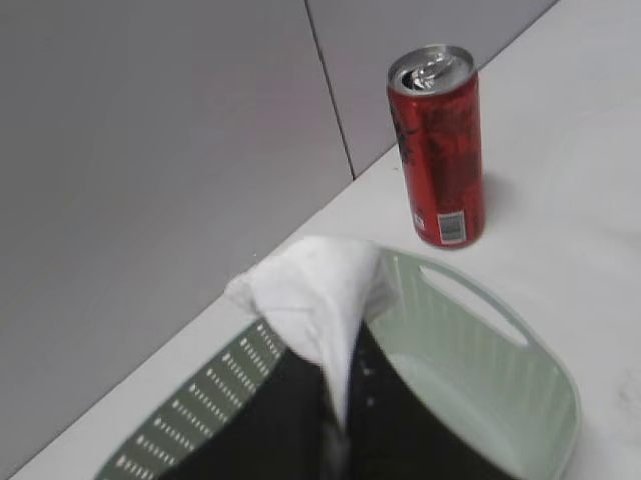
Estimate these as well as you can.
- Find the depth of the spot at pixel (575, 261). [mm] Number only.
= 353
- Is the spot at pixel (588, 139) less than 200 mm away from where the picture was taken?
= no
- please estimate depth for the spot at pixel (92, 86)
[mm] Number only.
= 290
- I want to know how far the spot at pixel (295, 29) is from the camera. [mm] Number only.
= 375
